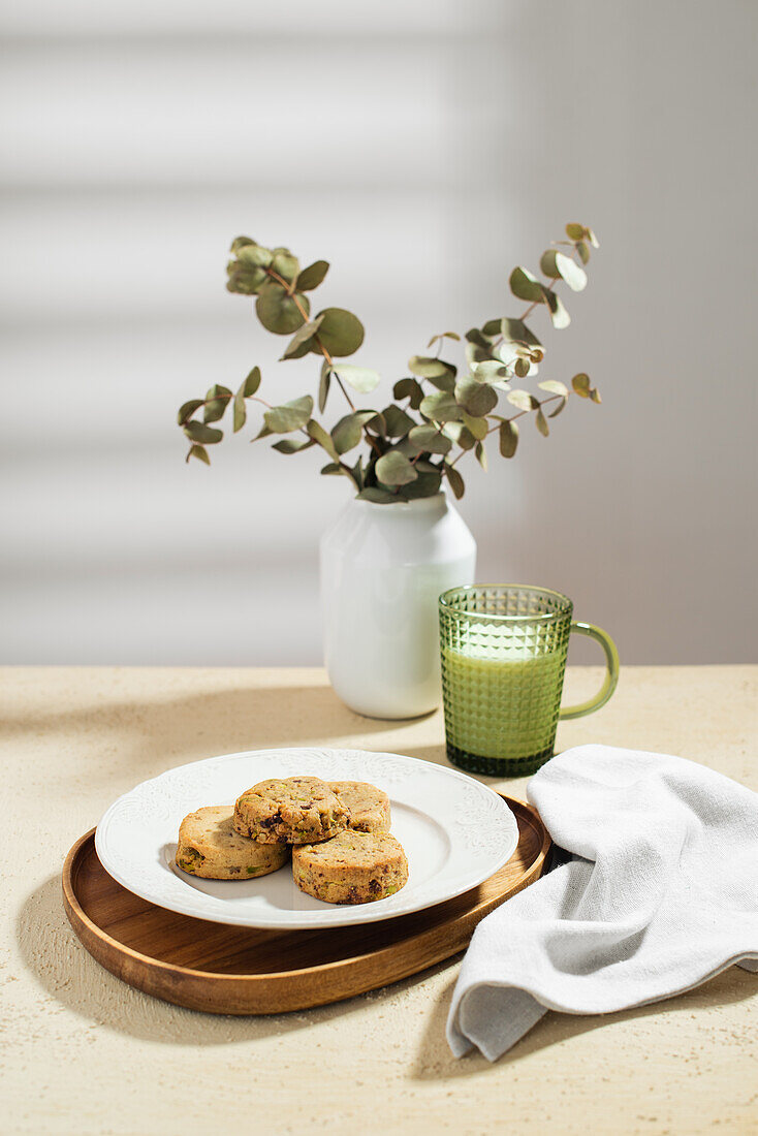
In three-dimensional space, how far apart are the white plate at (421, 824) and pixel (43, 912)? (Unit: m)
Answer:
The vector from the white plate at (421, 824) to pixel (43, 912) has a length of 0.217 m.
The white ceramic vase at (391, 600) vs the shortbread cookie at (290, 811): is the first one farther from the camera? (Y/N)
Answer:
Y
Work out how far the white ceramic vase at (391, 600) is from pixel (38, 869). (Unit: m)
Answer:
The white ceramic vase at (391, 600) and pixel (38, 869) are 0.333 m apart.
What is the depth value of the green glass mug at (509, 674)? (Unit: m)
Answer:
Along the camera's viewing axis, the green glass mug at (509, 674) is 1.021 m out.
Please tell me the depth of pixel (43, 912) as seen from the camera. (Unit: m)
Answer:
From the lens, pixel (43, 912) is about 0.844 m away.
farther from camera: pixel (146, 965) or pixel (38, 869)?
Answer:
Measured from the camera, the farther of pixel (146, 965) and pixel (38, 869) is pixel (38, 869).
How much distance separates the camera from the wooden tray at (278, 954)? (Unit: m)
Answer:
The photo places the wooden tray at (278, 954) at a depth of 0.777 m.
